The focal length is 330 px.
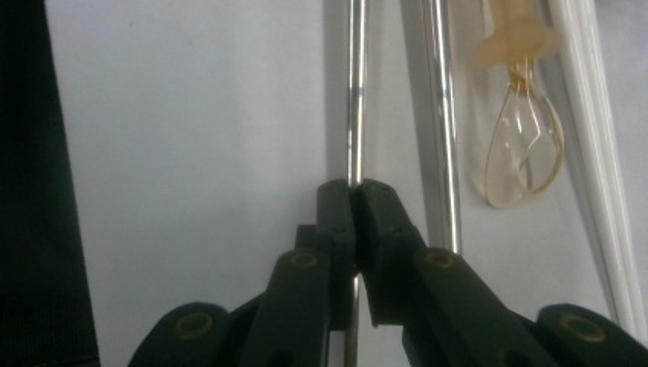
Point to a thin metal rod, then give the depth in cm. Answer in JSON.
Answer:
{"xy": [353, 92], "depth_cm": 11.0}

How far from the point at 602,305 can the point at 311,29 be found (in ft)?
0.492

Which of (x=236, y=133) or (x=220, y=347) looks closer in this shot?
(x=220, y=347)

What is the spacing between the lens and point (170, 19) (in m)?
0.101

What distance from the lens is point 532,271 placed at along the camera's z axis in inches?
4.85

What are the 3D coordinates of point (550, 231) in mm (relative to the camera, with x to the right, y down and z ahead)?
(85, 18, 123)

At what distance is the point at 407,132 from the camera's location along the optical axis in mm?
114

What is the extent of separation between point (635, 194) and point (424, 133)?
0.292ft

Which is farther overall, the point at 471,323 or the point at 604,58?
the point at 604,58

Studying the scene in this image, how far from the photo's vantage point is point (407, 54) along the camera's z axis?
112 mm

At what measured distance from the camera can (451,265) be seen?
6.6 cm

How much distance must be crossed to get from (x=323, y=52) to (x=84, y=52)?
72mm

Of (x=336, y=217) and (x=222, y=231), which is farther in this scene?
(x=222, y=231)

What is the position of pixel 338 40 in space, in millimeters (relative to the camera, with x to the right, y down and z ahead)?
(5, -47, 109)

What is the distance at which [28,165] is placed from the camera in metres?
0.103

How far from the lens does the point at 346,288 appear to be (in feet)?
0.243

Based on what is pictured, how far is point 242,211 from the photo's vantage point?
108 millimetres

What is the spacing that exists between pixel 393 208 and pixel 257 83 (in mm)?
60
